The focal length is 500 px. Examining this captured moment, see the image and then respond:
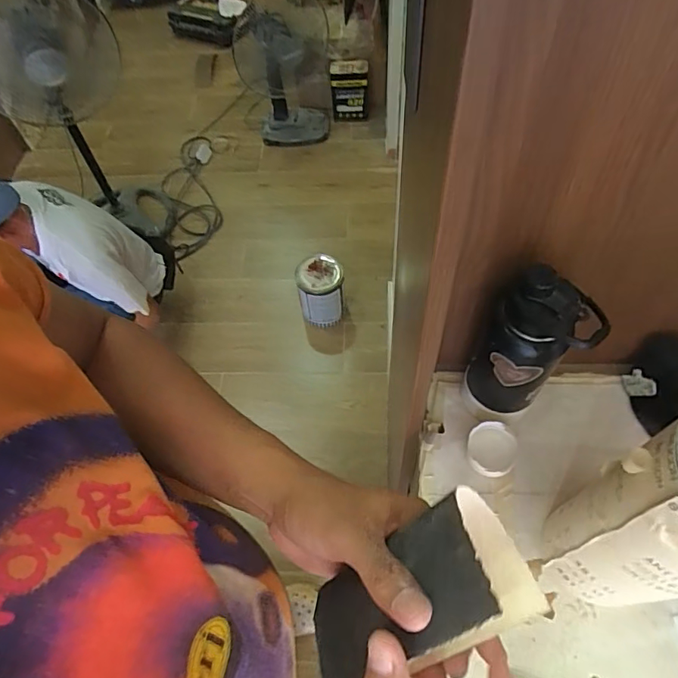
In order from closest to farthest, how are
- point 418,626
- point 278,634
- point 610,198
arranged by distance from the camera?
1. point 418,626
2. point 278,634
3. point 610,198

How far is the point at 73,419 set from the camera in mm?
265

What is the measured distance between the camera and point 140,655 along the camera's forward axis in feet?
0.900

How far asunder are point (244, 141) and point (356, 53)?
27.37 inches

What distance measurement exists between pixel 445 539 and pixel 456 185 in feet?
1.174

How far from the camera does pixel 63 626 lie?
23.8 cm

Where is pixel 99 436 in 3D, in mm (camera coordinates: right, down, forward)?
(-134, 55, 277)

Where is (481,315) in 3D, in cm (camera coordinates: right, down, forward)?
(16.6, -2.8, 57.8)

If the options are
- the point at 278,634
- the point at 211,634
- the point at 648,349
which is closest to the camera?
the point at 211,634

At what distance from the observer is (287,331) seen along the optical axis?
71.89 inches

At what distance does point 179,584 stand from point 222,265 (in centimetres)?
187.3

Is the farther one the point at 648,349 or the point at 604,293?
the point at 648,349

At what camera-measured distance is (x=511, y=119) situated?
0.433 metres

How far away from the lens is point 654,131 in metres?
0.388

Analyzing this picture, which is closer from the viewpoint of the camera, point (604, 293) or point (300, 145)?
point (604, 293)

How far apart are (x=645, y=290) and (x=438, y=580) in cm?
44.0

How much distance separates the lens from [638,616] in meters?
0.547

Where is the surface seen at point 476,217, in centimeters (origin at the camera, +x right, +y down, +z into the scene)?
(14.1, -12.4, 50.8)

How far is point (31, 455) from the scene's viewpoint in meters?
0.231

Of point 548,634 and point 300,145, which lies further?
point 300,145

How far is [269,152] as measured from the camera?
2.419 meters

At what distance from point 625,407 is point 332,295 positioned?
3.873 ft

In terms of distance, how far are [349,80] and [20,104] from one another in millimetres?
1421
